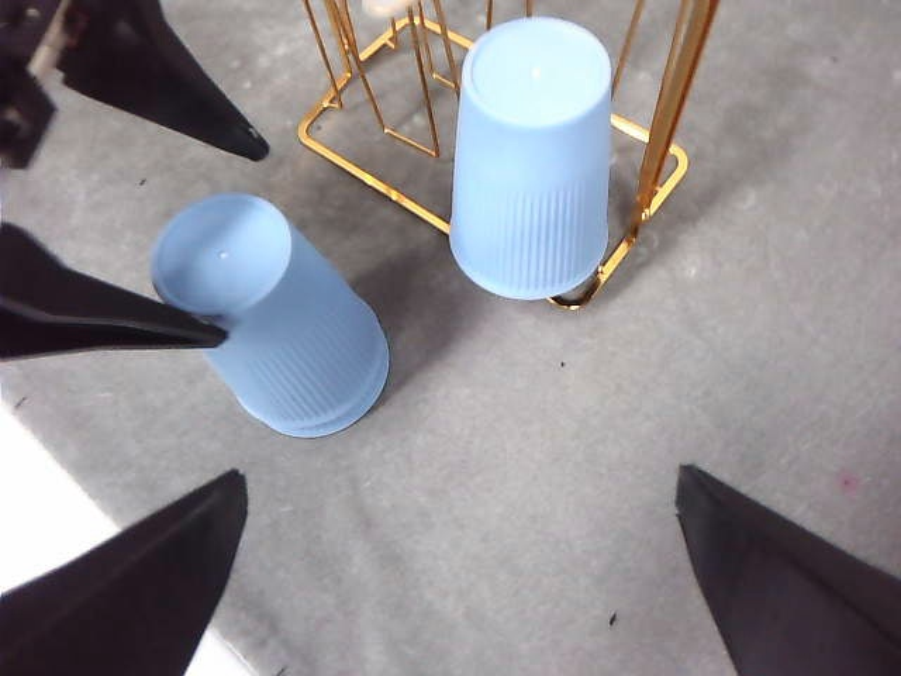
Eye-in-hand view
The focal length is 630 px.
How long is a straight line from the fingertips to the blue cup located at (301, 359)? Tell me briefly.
17.2 centimeters.

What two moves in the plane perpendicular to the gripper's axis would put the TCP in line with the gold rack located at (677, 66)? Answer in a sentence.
The gripper should go 8.7 centimeters to the right and 8.0 centimeters up.

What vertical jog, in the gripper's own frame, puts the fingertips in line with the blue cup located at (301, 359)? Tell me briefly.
Move the gripper 3.8 centimeters down.

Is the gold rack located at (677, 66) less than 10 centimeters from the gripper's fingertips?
no

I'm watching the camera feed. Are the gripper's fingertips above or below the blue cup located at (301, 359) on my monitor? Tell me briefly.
In the photo, the gripper's fingertips are below the blue cup located at (301, 359).

